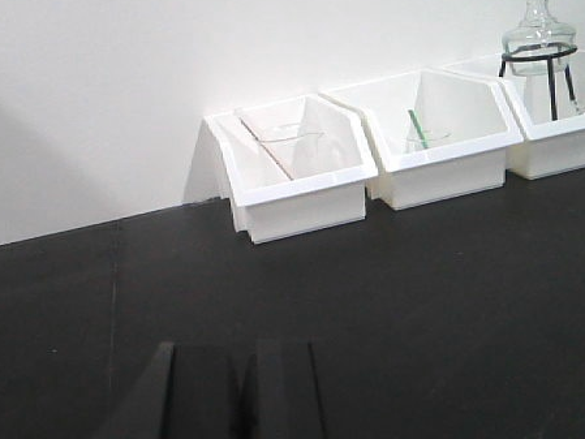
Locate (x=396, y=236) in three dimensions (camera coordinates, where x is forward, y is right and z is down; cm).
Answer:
(67.3, 10.7, 1.7)

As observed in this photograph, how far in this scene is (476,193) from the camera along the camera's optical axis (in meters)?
0.748

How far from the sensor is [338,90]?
88.3 cm

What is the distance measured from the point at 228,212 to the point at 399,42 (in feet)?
1.106

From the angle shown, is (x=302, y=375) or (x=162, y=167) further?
(x=162, y=167)

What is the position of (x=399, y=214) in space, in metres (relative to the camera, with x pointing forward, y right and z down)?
(0.724, 0.118, -0.006)

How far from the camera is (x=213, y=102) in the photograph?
861 mm

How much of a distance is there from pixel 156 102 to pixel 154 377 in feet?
2.549

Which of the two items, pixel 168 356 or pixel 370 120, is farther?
pixel 370 120

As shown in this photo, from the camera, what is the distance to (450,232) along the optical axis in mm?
661

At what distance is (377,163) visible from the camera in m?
0.730

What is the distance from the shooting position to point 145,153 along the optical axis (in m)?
0.859

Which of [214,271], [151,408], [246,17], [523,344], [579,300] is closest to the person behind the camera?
[151,408]

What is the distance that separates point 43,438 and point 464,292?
1.131 feet

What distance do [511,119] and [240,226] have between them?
31.8 cm

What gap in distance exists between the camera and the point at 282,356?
0.107 meters

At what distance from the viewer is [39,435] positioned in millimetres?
443

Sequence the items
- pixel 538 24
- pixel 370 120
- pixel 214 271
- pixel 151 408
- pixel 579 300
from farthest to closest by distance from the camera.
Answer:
pixel 538 24 > pixel 370 120 > pixel 214 271 > pixel 579 300 > pixel 151 408

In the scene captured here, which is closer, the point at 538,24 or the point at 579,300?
the point at 579,300

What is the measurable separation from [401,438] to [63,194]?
2.006ft

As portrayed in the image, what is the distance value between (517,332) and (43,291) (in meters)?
0.472

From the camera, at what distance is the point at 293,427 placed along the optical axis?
0.296 ft

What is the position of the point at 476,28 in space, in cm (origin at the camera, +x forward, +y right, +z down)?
(92.8, 25.4, -26.7)
